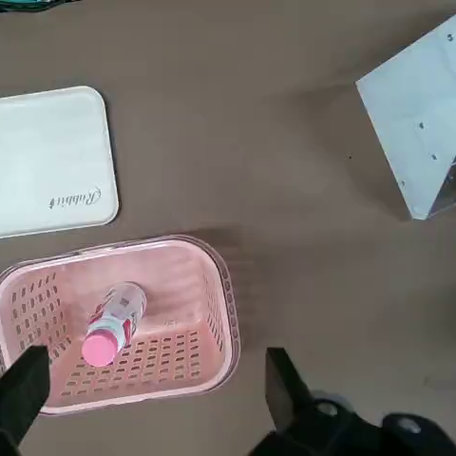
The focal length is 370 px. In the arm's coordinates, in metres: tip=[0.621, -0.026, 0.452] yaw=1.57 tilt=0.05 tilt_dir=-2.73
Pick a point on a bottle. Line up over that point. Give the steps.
Bottle: at (115, 320)
Spot straight below the gripper: (184, 242)
Error right in the image ≈ -0.081 m
Error up in the image ≈ -0.079 m
Image right, in the arm's axes = (cos(yaw), sin(yaw)) = (cos(1.57), sin(1.57)) = (0.001, 1.000)
Image up, in the arm's axes = (-sin(yaw), cos(yaw)) = (-1.000, 0.001)
Move = error right × image right + error up × image up = -0.081 × (0.001, 1.000) + (-0.079) × (-1.000, 0.001) = (0.079, -0.081) m
Goal = tip + move = (0.621, -0.026) + (0.079, -0.081) = (0.700, -0.107) m
Length of the move = √(0.079² + (-0.081)²) = 0.113 m
Lined up already (within 0.02 m)? 0.113 ≥ 0.02, so no
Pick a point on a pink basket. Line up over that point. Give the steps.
Pink basket: at (182, 351)
Spot straight below the gripper: (184, 242)
Error right in the image ≈ -0.001 m
Error up in the image ≈ -0.155 m
Image right, in the arm's axes = (cos(yaw), sin(yaw)) = (cos(1.57), sin(1.57)) = (0.001, 1.000)
Image up, in the arm's axes = (-sin(yaw), cos(yaw)) = (-1.000, 0.001)
Move = error right × image right + error up × image up = -0.001 × (0.001, 1.000) + (-0.155) × (-1.000, 0.001) = (0.155, -0.001) m
Goal = tip + move = (0.621, -0.026) + (0.155, -0.001) = (0.776, -0.027) m
Length of the move = √(0.155² + (-0.001)²) = 0.155 m
Lined up already (within 0.02 m)? 0.155 ≥ 0.02, so no
